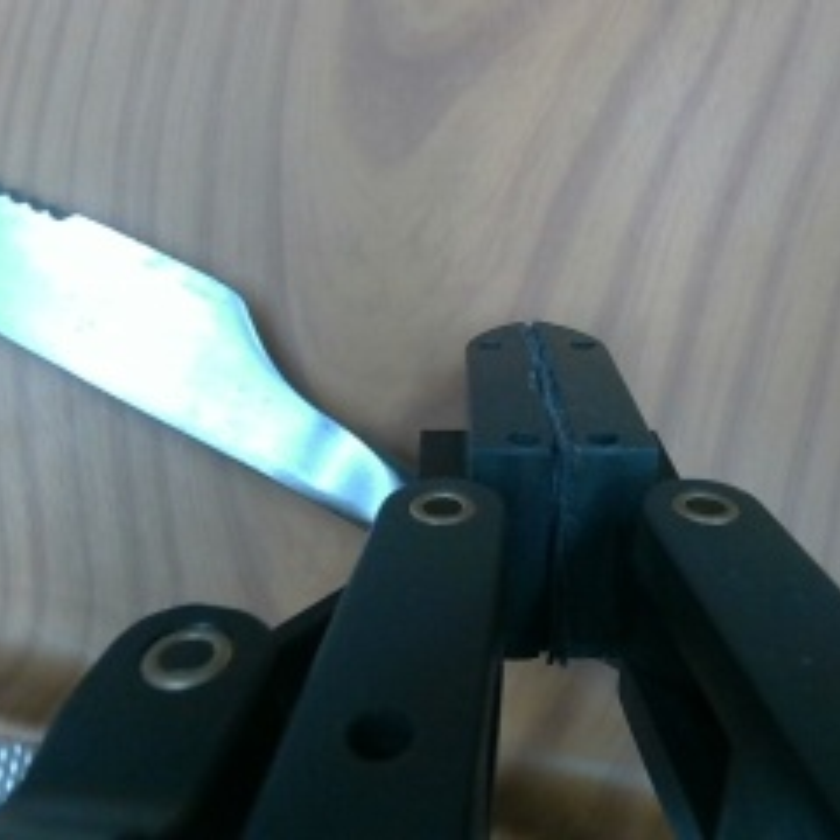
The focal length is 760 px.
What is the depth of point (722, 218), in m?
0.11
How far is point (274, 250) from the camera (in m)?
0.11
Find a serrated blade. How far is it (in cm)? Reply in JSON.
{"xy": [64, 316], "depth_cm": 10.9}
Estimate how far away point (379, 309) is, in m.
0.11
